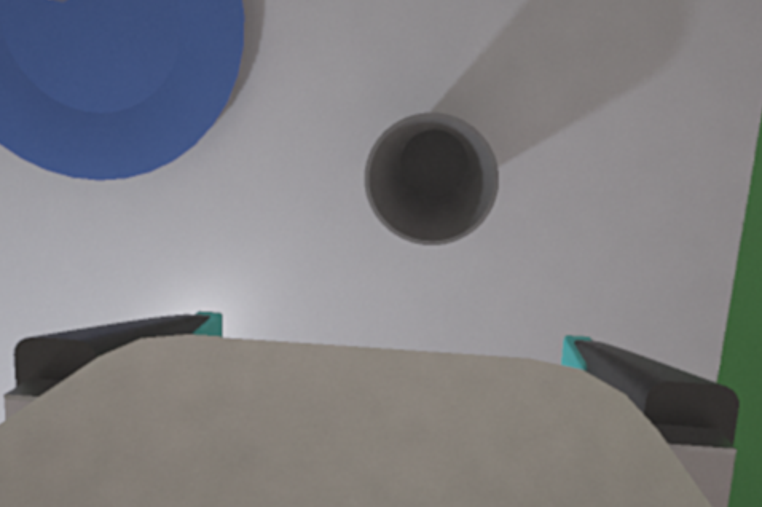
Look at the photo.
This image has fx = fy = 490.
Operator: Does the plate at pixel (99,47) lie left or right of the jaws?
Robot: left
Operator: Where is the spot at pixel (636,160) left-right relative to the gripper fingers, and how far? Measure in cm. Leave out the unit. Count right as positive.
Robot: 16.5
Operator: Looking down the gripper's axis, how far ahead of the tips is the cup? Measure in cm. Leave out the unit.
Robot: 27.2
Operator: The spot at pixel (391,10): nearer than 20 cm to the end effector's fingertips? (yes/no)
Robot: no
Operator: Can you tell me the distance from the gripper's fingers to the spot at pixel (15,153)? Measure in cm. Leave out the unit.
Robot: 42.4
